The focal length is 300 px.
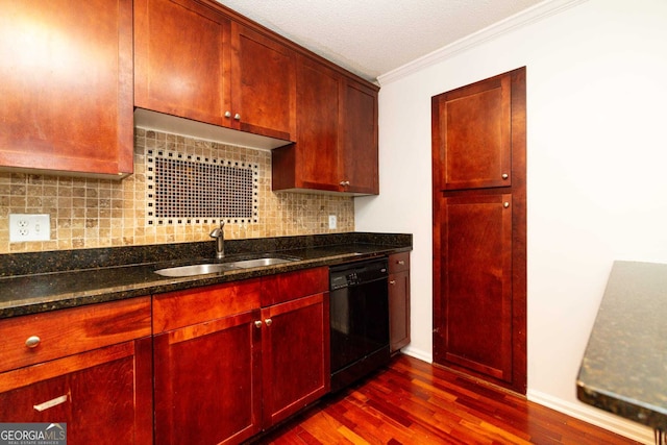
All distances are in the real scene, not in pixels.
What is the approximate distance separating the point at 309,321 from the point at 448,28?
79.5 inches

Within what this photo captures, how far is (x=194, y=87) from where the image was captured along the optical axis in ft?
4.92

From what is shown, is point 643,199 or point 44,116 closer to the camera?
point 44,116

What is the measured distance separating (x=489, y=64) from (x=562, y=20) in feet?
1.33

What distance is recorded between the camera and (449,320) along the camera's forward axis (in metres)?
2.21

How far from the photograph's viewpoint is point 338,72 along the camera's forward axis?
7.33ft

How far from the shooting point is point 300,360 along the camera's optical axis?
1618 millimetres

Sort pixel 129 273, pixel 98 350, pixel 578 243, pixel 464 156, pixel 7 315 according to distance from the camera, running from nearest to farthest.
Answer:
pixel 7 315
pixel 98 350
pixel 129 273
pixel 578 243
pixel 464 156

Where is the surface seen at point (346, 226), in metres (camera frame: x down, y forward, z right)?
(0.04, 2.83, 0.12)

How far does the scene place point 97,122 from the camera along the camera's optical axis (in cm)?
123

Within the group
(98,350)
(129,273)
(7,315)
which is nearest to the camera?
(7,315)

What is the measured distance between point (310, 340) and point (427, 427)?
31.2 inches

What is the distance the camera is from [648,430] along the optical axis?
1524 mm

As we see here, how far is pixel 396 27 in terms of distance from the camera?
1.88 meters

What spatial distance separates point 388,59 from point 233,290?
2.03m

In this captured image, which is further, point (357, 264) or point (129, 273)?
point (357, 264)

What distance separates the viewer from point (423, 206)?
235 centimetres

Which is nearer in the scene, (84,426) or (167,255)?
(84,426)

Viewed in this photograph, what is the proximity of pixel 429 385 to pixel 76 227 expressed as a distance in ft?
7.46

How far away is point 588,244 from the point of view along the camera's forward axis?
5.41ft

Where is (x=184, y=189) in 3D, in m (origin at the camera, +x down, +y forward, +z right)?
(-0.20, 1.80, -0.90)

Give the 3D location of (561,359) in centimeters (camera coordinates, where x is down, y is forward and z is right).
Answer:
(80, 175, 134)

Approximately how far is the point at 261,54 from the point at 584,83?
1837 mm
